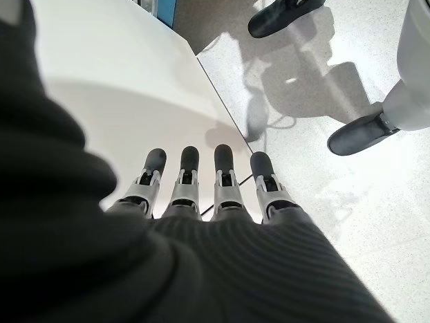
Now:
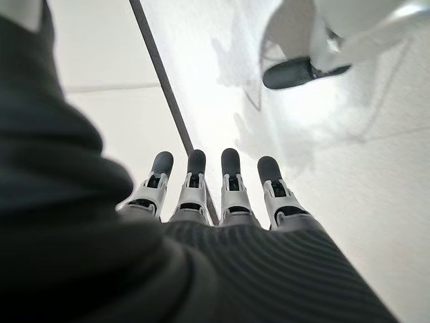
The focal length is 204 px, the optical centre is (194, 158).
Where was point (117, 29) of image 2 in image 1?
[220, 128]
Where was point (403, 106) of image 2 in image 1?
out of view
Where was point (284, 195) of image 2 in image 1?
on the gripper
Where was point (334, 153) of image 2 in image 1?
out of view
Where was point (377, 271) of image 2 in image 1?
out of view
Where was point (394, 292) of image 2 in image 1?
out of view
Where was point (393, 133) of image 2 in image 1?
out of view
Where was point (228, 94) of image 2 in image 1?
[336, 169]
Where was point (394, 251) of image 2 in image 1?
out of view
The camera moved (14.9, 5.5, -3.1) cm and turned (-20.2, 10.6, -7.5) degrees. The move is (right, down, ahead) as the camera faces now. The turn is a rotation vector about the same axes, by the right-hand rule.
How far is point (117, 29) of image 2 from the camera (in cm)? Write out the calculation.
In image 1: (220, 128)
Lens distortion: small
Without the rotation = (220, 128) rotated by (20.2, -10.6, 7.5) degrees = (192, 49)
Shift in x = 192 - 117 = 75 px
Pixels from centre = 192 - 194 = -2 px
Depth = (focal length × move right - pixels from centre × move ahead) / shift = (204 × 14.9 - (-2) × (-3.1)) / 75 = (3039.6 - 6.2) / 75 = 3033.4 / 75 = 40.4 cm
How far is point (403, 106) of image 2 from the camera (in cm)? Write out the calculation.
In image 1: out of view, so can't triangulate
Depth ≈ 41.5 cm
